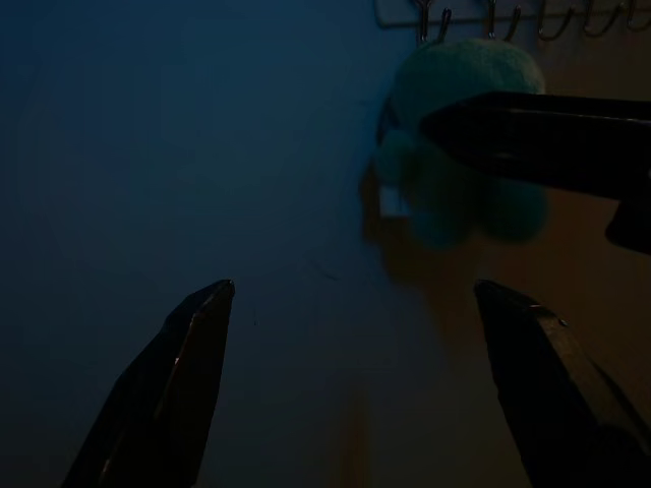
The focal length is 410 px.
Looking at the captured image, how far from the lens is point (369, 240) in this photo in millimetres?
249

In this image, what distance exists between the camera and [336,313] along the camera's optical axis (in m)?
0.251

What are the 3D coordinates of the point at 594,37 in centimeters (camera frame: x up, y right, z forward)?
(13.4, 17.3, 25.9)

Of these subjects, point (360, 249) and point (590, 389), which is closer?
point (590, 389)

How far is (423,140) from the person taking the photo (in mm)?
190

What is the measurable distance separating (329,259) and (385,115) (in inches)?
3.60

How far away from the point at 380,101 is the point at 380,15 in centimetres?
4.8

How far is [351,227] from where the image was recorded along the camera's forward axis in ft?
0.808

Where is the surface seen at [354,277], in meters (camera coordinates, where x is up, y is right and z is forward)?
(-0.020, 0.018, 0.250)

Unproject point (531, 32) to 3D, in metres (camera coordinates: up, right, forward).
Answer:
(0.132, 0.128, 0.250)

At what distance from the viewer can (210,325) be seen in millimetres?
90

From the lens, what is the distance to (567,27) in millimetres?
253

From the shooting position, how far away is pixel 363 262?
9.84 inches

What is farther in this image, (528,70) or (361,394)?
(361,394)

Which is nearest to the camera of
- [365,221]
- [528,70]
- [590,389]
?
[590,389]

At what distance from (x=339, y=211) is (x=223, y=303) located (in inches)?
5.92

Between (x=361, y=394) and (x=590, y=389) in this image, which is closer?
(x=590, y=389)

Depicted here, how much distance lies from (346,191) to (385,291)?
66mm

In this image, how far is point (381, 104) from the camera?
0.792ft

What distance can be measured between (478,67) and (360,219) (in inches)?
4.09

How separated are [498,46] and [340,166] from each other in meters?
0.101

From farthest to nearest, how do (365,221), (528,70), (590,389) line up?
(365,221), (528,70), (590,389)

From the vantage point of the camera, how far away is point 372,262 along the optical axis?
0.251 metres
